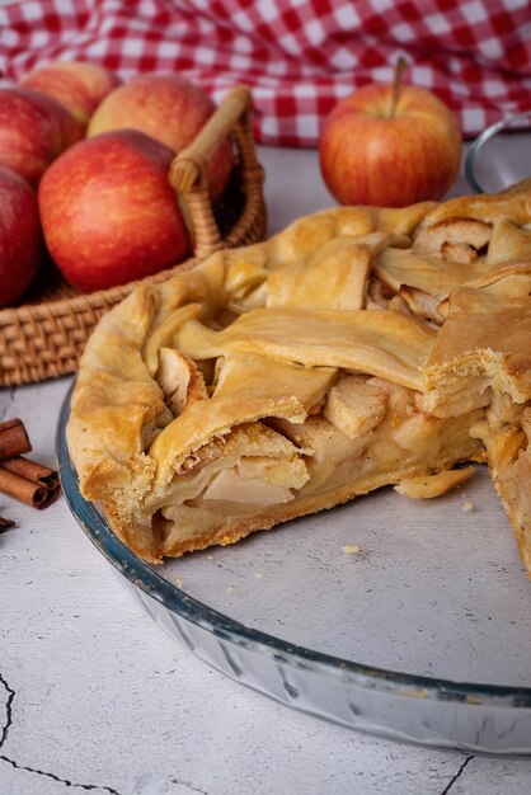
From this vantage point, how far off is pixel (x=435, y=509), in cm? 64
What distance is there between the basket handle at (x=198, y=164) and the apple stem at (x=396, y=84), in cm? 17
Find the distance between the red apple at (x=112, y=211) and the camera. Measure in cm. 75
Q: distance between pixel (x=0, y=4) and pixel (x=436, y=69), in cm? 30
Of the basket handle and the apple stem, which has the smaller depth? basket handle
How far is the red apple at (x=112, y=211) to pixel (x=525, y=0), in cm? 31
